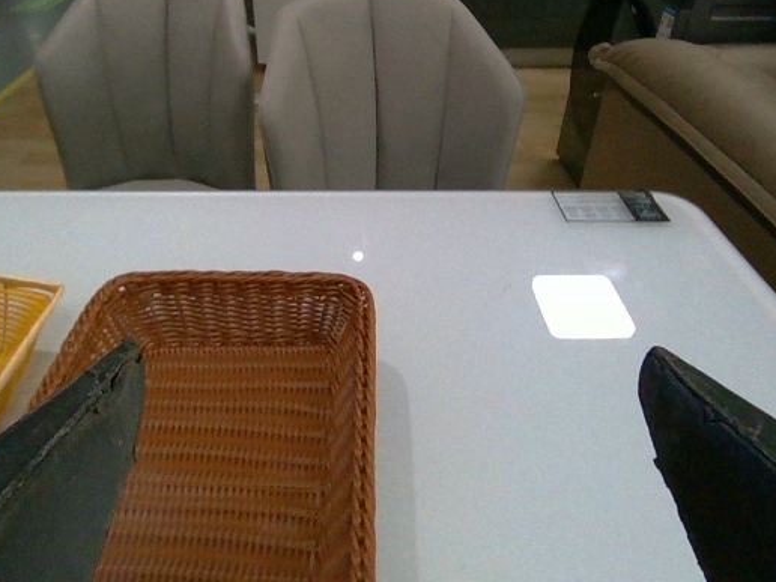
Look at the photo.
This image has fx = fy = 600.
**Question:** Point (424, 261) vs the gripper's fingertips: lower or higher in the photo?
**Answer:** higher

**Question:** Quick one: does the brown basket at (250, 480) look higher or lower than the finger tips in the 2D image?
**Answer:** lower

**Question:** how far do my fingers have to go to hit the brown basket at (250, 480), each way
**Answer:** 7.7 cm left; 31.2 cm down; 21.2 cm forward

